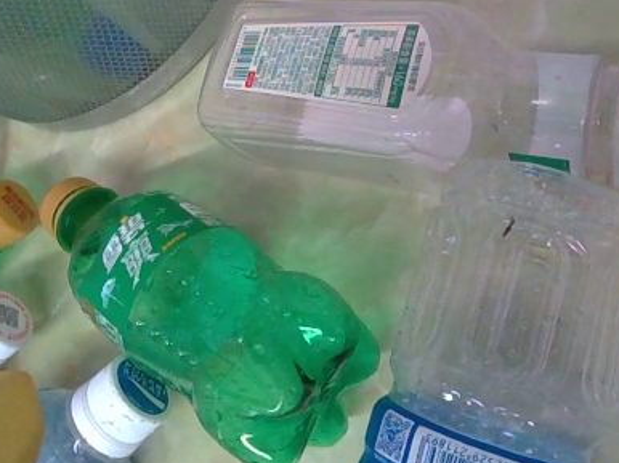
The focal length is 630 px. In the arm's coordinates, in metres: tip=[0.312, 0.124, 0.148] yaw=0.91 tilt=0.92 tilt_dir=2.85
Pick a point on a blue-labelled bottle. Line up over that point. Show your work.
Blue-labelled bottle: at (502, 375)
Going straight down, the gripper lands at: (479, 402)
Error right in the picture ≈ 0.006 m
Error up in the picture ≈ 0.006 m
Picture right, in the arm's axes = (cos(yaw), sin(yaw)) = (cos(0.91), sin(0.91)) = (0.614, 0.790)
Picture up, in the arm's axes = (-sin(yaw), cos(yaw)) = (-0.790, 0.614)
Move = error right · picture right + error up · picture up = 0.006 · (0.614, 0.790) + 0.006 · (-0.790, 0.614) = (-0.001, 0.008) m
Target = tip + move = (0.312, 0.124) + (-0.001, 0.008) = (0.311, 0.132) m
Length of the move = √((-0.001)² + 0.008²) = 0.008 m
Lined up already (within 0.02 m)? 0.008 < 0.02, so yes
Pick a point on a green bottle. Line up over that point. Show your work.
Green bottle: at (222, 327)
Going straight down, the gripper lands at: (479, 402)
Error right in the picture ≈ -0.080 m
Error up in the picture ≈ 0.024 m
Picture right, in the arm's axes = (cos(yaw), sin(yaw)) = (cos(0.91), sin(0.91)) = (0.614, 0.790)
Picture up, in the arm's axes = (-sin(yaw), cos(yaw)) = (-0.790, 0.614)
Move = error right · picture right + error up · picture up = -0.080 · (0.614, 0.790) + 0.024 · (-0.790, 0.614) = (-0.068, -0.048) m
Target = tip + move = (0.312, 0.124) + (-0.068, -0.048) = (0.244, 0.076) m
Length of the move = √((-0.068)² + (-0.048)²) = 0.083 m
Lined up already (within 0.02 m)? 0.083 ≥ 0.02, so no
